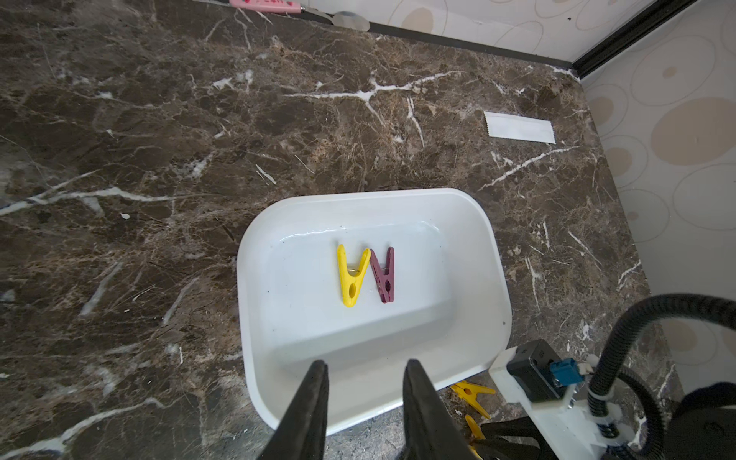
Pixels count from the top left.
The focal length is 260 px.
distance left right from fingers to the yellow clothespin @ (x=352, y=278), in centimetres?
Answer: left: 1.2 cm
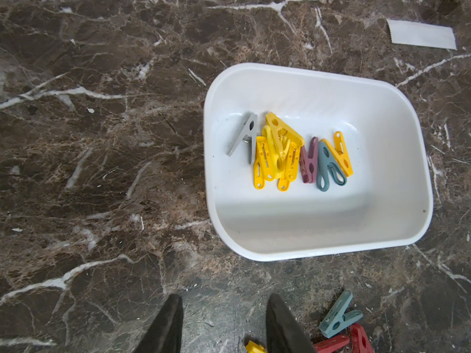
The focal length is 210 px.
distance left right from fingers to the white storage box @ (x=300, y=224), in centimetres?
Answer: right: 9.1 cm
